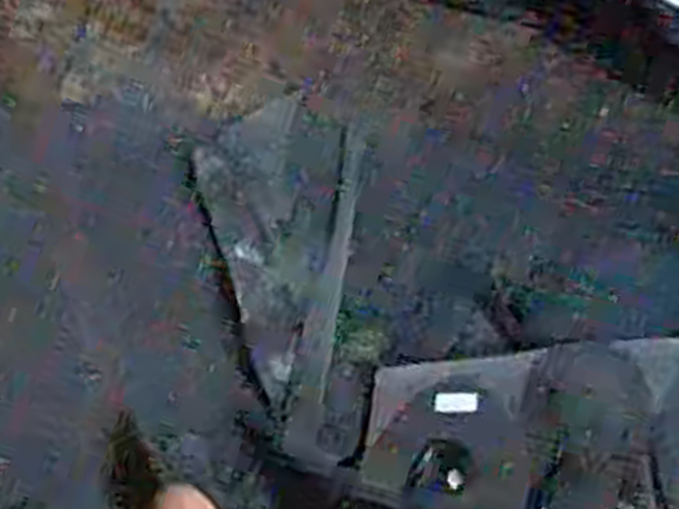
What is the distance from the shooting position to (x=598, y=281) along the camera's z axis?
70.4cm

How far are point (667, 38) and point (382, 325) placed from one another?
0.28m

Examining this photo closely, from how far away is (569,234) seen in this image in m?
0.72

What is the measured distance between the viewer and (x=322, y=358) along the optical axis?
67.4cm

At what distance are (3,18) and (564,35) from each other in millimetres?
400

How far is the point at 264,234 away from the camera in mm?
721

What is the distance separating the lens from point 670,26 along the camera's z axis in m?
0.73

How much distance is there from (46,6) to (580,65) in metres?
0.38

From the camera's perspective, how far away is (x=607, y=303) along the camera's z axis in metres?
0.69

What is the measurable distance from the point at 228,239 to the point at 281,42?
157 mm

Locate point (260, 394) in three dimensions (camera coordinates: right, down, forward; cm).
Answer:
(-4.9, 8.8, 66.2)

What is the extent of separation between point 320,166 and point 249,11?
12.8cm

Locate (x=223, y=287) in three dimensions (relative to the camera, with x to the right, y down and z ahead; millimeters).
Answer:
(-77, 21, 699)

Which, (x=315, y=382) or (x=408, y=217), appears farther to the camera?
(x=408, y=217)

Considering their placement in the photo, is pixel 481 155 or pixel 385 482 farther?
pixel 481 155

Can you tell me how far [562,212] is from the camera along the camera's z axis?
2.402 ft

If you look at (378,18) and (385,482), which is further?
(378,18)

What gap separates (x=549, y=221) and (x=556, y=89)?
0.10 m

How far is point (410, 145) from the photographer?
2.472 ft

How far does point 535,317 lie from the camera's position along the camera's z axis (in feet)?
2.28

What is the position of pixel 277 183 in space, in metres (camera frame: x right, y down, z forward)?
(-0.043, -0.049, 0.738)
